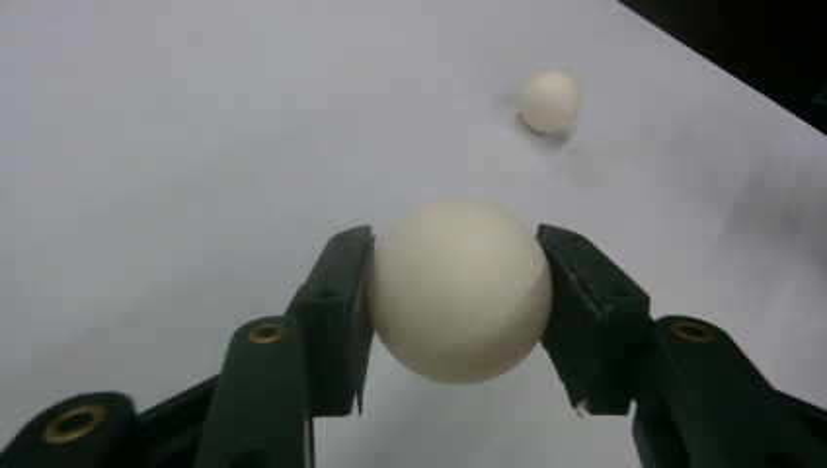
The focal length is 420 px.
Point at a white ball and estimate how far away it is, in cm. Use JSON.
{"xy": [549, 96], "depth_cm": 26.8}
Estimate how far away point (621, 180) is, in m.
0.289
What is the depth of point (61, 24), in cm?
24.3
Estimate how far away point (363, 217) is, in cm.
22.2
